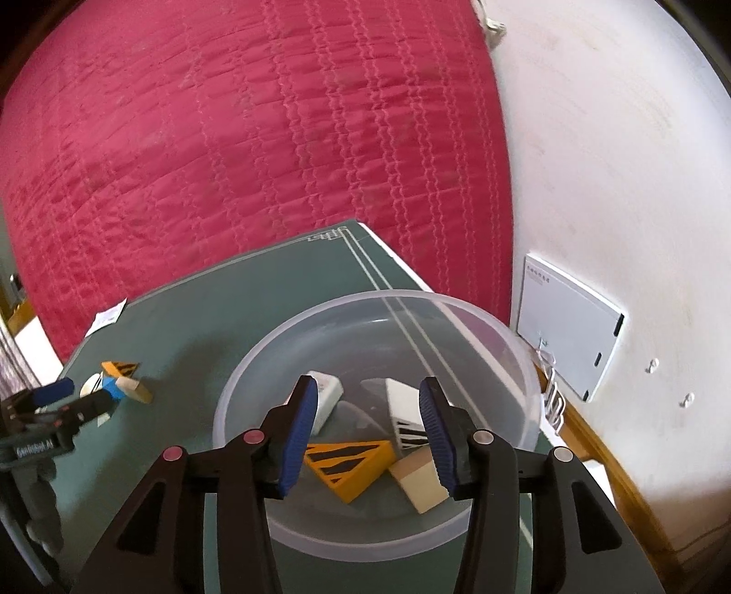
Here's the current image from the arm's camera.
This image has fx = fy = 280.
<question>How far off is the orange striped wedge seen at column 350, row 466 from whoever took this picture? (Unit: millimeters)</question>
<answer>Around 138 millimeters.</answer>
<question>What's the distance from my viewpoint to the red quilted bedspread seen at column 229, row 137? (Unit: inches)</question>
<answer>It's 20 inches away.</answer>
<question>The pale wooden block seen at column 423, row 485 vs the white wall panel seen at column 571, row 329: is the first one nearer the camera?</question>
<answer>yes</answer>
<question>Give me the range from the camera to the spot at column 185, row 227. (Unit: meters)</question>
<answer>Maybe 0.56 meters.</answer>
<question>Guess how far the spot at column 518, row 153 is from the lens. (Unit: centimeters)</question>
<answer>About 65 centimeters.</answer>
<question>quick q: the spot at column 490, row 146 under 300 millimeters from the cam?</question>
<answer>no</answer>
